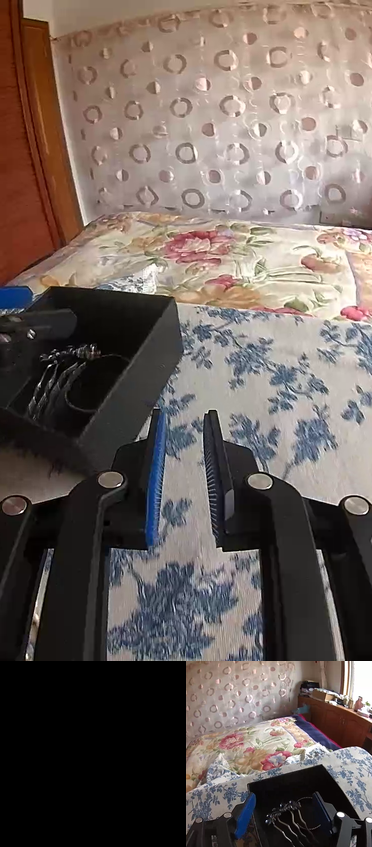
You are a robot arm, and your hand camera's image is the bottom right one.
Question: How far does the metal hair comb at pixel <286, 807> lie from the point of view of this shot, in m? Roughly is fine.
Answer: ~0.15 m

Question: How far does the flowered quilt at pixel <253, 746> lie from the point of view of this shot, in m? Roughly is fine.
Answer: ~0.85 m

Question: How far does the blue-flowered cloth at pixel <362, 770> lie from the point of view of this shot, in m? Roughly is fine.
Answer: ~0.23 m

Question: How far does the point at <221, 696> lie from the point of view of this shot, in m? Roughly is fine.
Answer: ~1.41 m

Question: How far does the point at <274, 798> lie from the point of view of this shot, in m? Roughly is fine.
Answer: ~0.17 m

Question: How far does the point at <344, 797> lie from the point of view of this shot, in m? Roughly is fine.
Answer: ~0.12 m

